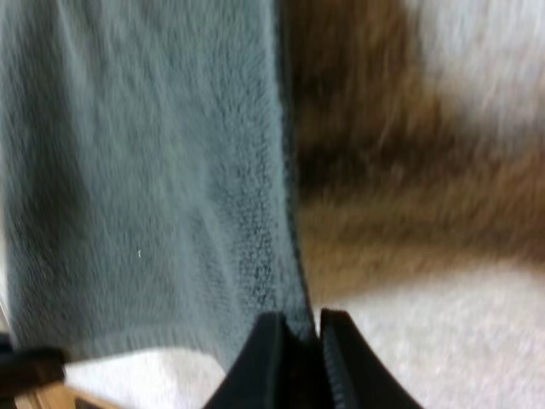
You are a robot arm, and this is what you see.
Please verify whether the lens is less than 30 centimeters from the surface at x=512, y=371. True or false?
True.

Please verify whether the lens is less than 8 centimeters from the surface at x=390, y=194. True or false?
False.

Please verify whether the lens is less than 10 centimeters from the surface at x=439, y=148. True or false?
False.

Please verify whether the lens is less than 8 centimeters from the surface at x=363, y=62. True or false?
False.

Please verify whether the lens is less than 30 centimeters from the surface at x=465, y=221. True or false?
True.

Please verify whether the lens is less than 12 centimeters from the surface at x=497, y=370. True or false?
False.

